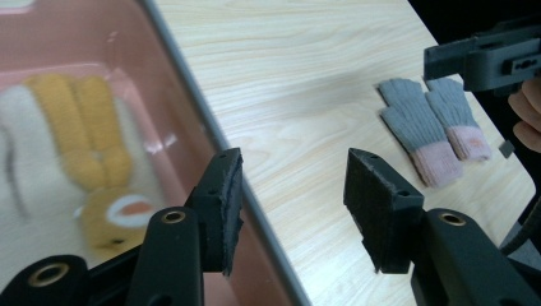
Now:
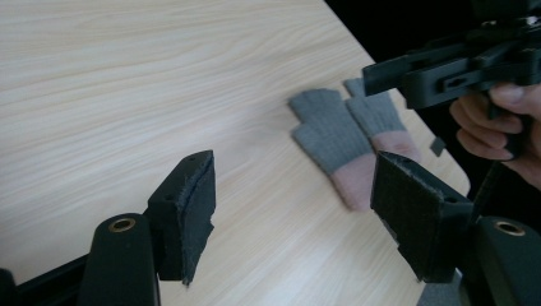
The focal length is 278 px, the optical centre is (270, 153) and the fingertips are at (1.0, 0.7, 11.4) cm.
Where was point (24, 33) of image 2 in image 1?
[193, 7]
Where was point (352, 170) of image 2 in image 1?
[431, 152]
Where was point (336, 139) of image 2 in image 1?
[417, 124]
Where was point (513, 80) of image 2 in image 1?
out of view
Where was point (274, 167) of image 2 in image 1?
[366, 138]
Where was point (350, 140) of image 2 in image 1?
[429, 127]
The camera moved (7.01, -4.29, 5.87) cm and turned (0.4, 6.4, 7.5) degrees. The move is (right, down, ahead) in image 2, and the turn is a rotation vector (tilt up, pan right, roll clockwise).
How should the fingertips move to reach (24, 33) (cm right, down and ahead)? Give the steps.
Match in image 1: (193, 7)
Lens distortion: small
With the camera's turn undone = (193, 7) rotated by (-0.4, -6.4, -7.5) degrees = (139, 17)
Shift in x = 139 - 24 = 115 px
Pixels from centre = 139 - 270 = -131 px
Depth = (focal length * move right - pixels from centre * move ahead) / shift = (278 * 7.01 - (-131) * 5.87) / 115 = (1948.78 - (-768.97)) / 115 = 2717.75 / 115 = 23.6 cm
Right of the camera ~ -21.1 cm
Down from the camera ~ -10.3 cm
Offset = (right, down, depth) - fingertips = (-21.1, -10.3, 23.6) - (1.0, 0.7, 11.4) = (-22.1, -11.0, 12.2) cm
Between the fingers? no
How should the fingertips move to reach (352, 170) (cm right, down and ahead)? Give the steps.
Match in image 1: (431, 152)
Lens distortion: small
With the camera's turn undone = (431, 152) rotated by (-0.4, -6.4, -7.5) degrees = (391, 136)
Shift in x = 391 - 352 = 39 px
Pixels from centre = 391 - 270 = 121 px
Depth = (focal length * move right - pixels from centre * move ahead) / shift = (278 * 7.01 - 121 * 5.87) / 39 = (1948.78 - 710.27) / 39 = 1238.51 / 39 = 31.8 cm
Right of the camera = (x - centre x) * depth / focal length = (352 - 270) * 31.8 / 278 = 9.4 cm
Down from the camera = (y - centre y) * depth / focal length = (170 - 153) * 31.8 / 278 = 1.9 cm
Offset = (right, down, depth) - fingertips = (9.4, 1.9, 31.8) - (1.0, 0.7, 11.4) = (8.4, 1.2, 20.4) cm
Between the fingers? no
